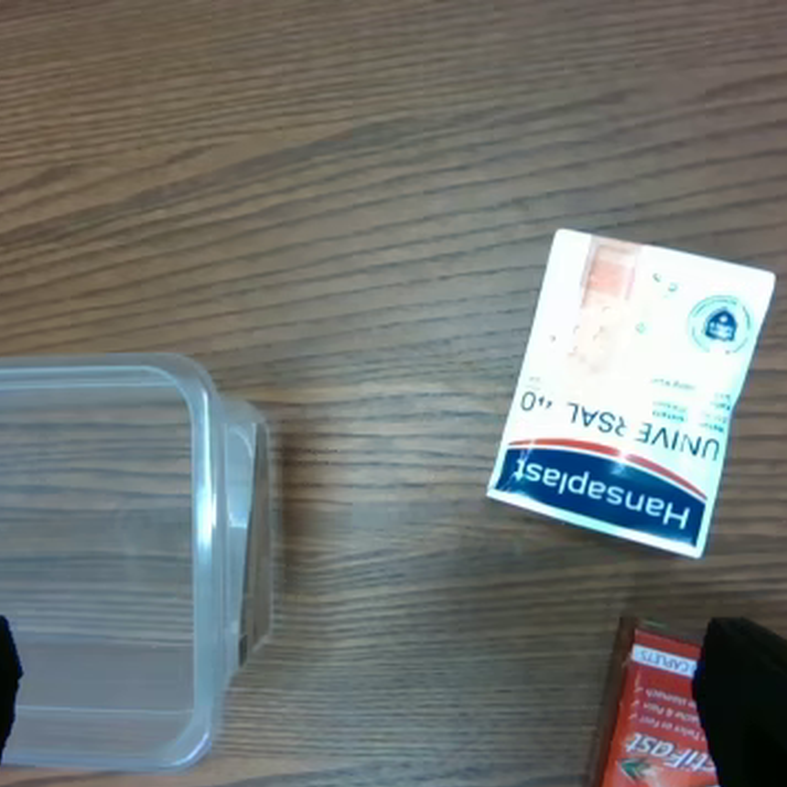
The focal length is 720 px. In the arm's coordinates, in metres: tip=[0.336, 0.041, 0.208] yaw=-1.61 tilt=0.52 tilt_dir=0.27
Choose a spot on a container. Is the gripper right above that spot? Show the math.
Container: at (36, 488)
Spot straight below the gripper: (436, 506)
Gap right in the image ~ -0.194 m
Gap up in the image ~ 0.004 m
Image right, in the arm's axes = (cos(yaw), sin(yaw)) = (cos(-1.61), sin(-1.61)) = (-0.039, -0.999)
Image up, in the arm's axes = (-sin(yaw), cos(yaw)) = (0.999, -0.039)
Move = gap right * image right + gap up * image up = -0.194 * (-0.039, -0.999) + 0.004 * (0.999, -0.039) = (0.012, 0.194) m
New position = tip + move = (0.336, 0.041) + (0.012, 0.194) = (0.348, 0.235) m
Length of the move = sqrt(0.012**2 + 0.194**2) = 0.194 m
Lined up (within 0.02 m)? 0.194 >= 0.02, so no
